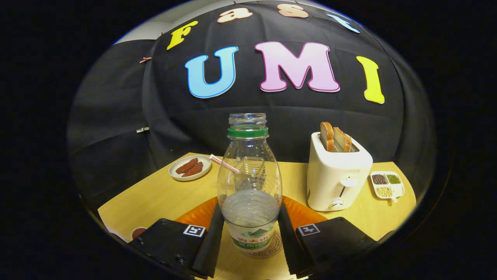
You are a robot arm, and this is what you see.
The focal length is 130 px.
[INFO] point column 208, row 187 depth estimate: 39.4 centimetres
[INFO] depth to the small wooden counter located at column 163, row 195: 34.0 centimetres
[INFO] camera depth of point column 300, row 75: 41.8 centimetres
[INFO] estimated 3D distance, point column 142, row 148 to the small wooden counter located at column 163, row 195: 70.0 centimetres
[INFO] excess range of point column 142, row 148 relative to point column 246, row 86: 23.7 centimetres
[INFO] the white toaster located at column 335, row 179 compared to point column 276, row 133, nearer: The white toaster located at column 335, row 179
